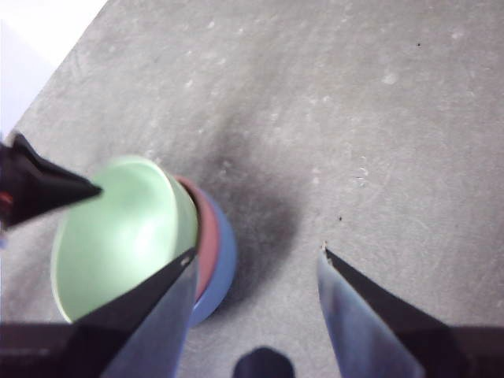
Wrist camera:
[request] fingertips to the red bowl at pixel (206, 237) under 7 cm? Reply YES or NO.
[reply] NO.
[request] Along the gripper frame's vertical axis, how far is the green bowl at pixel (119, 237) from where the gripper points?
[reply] Down 0.096 m.
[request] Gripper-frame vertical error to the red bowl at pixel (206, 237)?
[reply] Down 0.070 m.
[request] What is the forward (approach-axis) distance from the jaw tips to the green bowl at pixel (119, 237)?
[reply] 0.186 m.
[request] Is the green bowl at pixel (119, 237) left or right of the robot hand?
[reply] Left.
